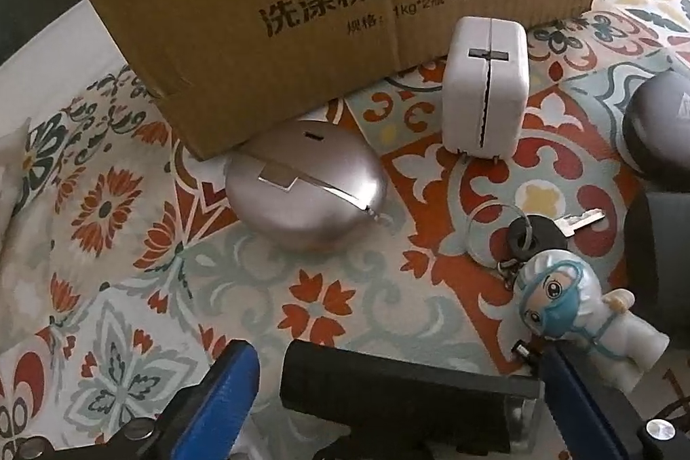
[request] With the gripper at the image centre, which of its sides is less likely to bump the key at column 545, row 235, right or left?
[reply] Left
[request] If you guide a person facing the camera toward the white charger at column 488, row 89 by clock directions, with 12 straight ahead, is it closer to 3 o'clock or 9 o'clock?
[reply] 9 o'clock
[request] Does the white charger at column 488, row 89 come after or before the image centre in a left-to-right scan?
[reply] After
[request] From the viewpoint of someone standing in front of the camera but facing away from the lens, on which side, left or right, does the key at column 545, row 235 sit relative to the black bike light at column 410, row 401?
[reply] Right
